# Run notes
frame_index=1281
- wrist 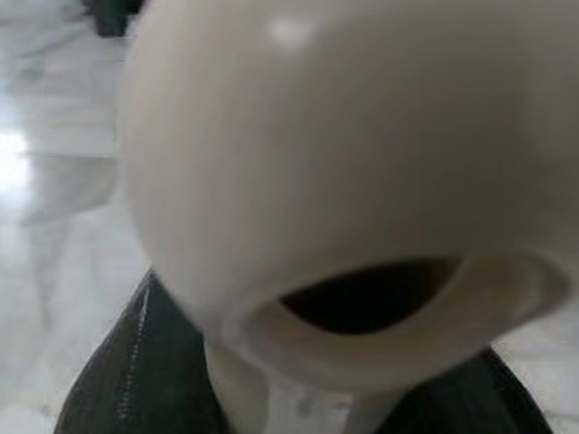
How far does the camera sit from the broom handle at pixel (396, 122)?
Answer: 4.8 cm.
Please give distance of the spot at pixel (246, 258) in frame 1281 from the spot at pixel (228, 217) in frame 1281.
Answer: 0.4 cm.
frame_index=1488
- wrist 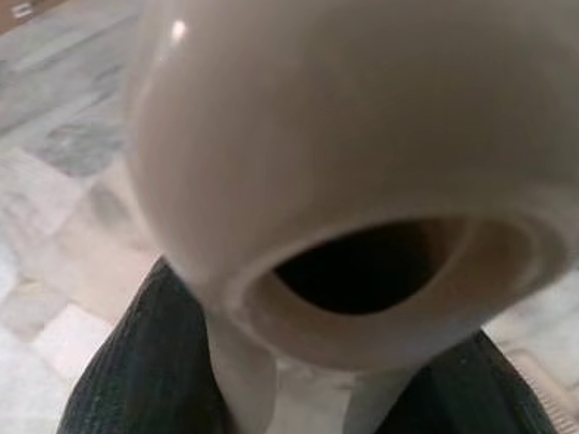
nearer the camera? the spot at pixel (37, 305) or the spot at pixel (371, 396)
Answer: The spot at pixel (371, 396).
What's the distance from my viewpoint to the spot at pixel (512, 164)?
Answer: 4.9 cm.
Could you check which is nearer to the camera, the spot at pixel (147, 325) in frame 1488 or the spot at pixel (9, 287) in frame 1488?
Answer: The spot at pixel (147, 325) in frame 1488.
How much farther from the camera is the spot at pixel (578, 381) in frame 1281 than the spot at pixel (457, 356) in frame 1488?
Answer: 88.6 cm.
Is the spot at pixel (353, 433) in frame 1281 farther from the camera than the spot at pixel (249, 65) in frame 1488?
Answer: Yes.
